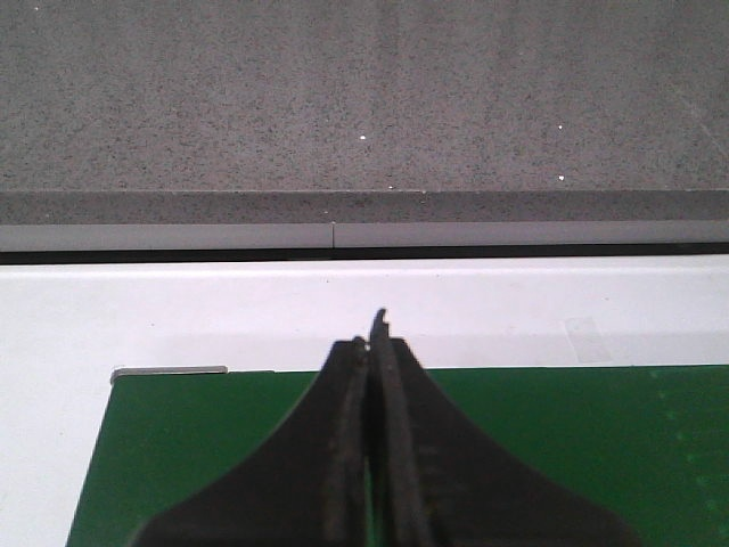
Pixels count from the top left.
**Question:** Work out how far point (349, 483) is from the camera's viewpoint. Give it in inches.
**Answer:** 2.8 inches from the camera.

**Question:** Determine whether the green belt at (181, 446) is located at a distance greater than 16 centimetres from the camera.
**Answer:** yes

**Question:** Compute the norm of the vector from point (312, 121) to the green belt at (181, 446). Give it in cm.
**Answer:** I get 33.0 centimetres.

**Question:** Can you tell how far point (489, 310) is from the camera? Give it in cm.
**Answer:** 52.1 centimetres, roughly.

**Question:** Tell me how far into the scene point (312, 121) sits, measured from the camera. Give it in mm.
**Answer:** 560 millimetres from the camera.

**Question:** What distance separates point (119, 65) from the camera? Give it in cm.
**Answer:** 61.7 centimetres or so.

